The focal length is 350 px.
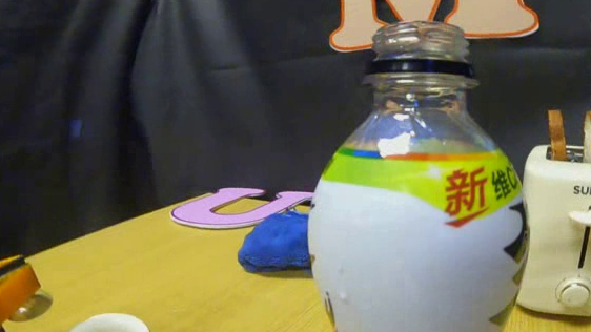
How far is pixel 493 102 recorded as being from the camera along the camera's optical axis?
1.326 ft

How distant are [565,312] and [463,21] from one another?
44.8cm

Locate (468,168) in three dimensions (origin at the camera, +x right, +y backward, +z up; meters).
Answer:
(0.039, -0.069, 0.000)

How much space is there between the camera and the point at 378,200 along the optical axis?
72mm

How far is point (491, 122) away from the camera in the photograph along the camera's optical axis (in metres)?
0.41

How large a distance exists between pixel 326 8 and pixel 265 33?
0.15m

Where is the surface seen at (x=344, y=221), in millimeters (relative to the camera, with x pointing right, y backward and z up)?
(11, -78, -15)

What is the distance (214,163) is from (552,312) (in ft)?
2.57

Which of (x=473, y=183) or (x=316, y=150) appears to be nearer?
(x=473, y=183)

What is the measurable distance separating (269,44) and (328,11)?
15.3 centimetres

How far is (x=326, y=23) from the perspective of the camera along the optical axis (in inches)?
23.32

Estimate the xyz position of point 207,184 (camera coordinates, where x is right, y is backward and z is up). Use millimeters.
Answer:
(-236, -875, -50)

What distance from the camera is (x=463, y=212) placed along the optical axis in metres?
0.07

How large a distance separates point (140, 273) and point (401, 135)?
44.3cm

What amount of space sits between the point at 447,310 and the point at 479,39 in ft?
1.53

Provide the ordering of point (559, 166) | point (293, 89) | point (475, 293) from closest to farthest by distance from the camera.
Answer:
point (475, 293) → point (559, 166) → point (293, 89)

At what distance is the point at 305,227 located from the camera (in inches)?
14.90

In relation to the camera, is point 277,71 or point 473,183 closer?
point 473,183

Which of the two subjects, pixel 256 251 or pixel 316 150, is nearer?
pixel 256 251

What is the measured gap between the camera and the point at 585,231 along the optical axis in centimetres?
16.1

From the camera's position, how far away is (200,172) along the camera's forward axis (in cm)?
89.6

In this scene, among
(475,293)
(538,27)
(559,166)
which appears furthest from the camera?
(538,27)

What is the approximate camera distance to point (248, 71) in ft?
2.31
